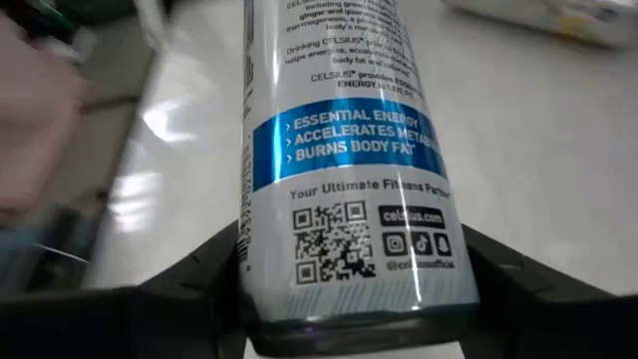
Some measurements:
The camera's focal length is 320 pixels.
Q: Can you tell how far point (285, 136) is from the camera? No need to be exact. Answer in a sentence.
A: It's roughly 7 cm from the lens.
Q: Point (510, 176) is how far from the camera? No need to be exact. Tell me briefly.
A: Roughly 22 cm from the viewpoint.
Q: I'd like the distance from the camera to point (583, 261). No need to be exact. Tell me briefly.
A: Maybe 19 cm.
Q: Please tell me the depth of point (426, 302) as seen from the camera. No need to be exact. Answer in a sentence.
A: That's 6 cm.
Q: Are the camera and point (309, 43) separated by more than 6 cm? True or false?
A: True
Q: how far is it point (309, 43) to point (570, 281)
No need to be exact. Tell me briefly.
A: Around 8 cm, point to point.
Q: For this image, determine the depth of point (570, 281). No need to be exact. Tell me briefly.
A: Around 6 cm.
